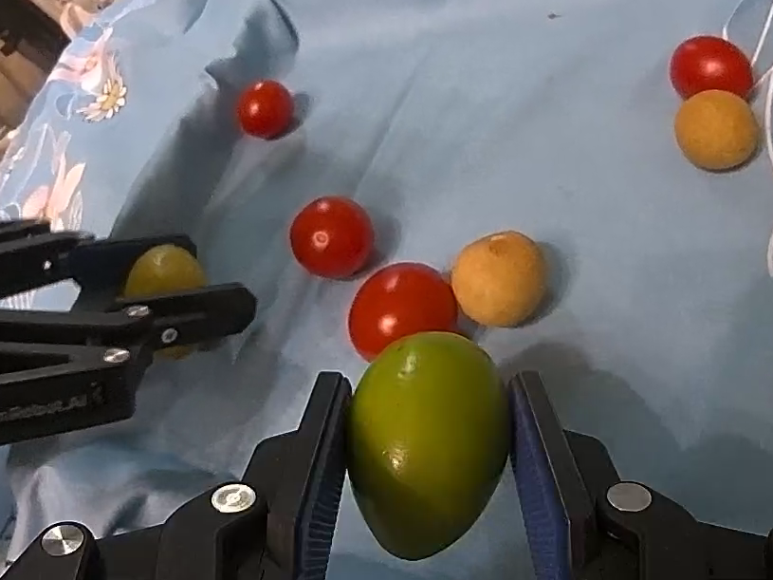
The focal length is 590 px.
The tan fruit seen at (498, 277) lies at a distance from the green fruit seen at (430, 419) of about 0.06 metres.
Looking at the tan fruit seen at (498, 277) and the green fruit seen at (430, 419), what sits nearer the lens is the green fruit.
